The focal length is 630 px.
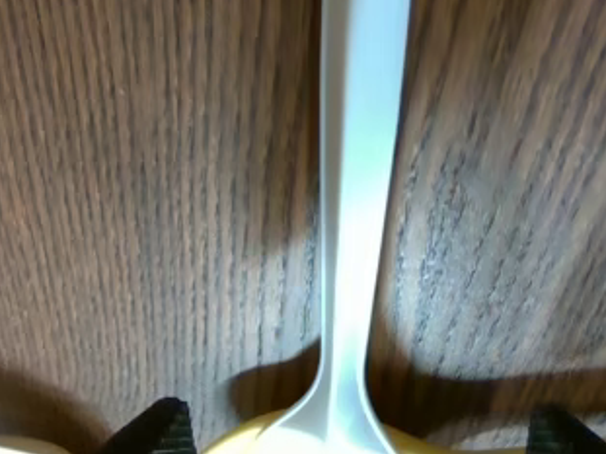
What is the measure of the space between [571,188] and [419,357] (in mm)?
41

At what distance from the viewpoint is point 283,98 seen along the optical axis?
9.0 cm

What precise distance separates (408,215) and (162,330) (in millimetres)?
58

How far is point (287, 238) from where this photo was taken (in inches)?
4.13

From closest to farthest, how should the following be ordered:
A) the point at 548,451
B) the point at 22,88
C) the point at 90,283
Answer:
the point at 548,451 → the point at 22,88 → the point at 90,283

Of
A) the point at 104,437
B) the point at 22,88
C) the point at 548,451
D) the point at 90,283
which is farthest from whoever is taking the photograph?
the point at 104,437

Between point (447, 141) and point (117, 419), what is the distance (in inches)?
4.15

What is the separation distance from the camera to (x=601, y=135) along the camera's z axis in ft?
0.263

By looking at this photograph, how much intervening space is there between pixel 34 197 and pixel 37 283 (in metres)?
0.022

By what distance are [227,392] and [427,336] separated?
1.84 inches

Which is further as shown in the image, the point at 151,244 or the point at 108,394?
the point at 108,394

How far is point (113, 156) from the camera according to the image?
10.7cm

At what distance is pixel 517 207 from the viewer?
8.9 centimetres

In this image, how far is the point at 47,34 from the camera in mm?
97

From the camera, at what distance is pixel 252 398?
0.428ft

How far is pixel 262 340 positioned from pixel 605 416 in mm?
62

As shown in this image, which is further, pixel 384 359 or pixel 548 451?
pixel 384 359

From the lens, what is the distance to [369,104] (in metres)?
0.083

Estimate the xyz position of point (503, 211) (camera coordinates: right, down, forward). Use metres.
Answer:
(0.030, -0.002, 0.090)

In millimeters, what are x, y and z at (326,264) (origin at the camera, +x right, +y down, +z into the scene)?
(4, 6, 100)

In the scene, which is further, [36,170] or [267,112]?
[36,170]

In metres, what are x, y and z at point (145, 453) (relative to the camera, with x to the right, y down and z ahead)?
(-0.018, 0.027, 0.078)

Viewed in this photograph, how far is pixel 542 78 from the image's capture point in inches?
3.08
